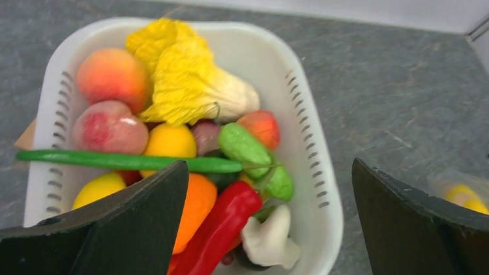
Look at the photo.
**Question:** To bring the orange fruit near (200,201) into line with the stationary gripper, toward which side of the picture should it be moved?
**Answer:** right

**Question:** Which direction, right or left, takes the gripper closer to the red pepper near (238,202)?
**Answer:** left

